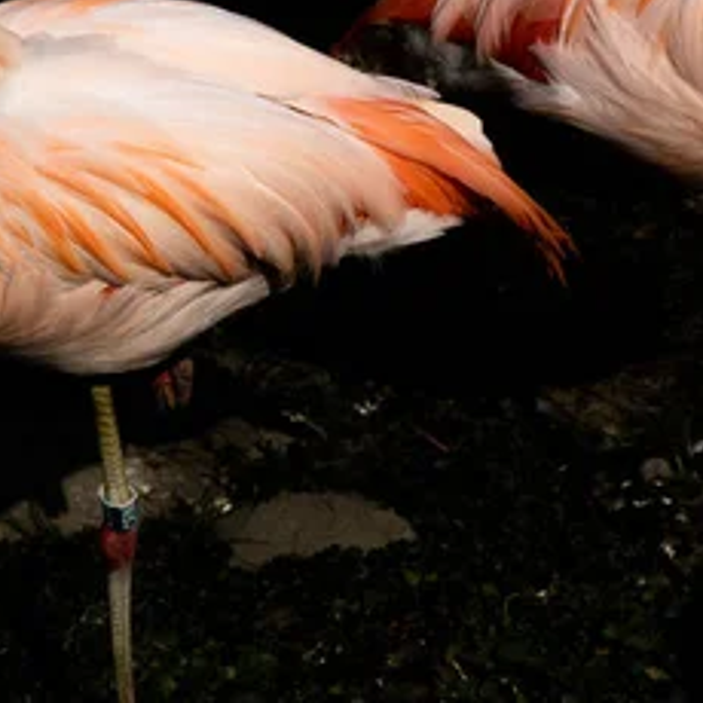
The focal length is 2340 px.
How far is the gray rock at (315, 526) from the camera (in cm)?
444.5
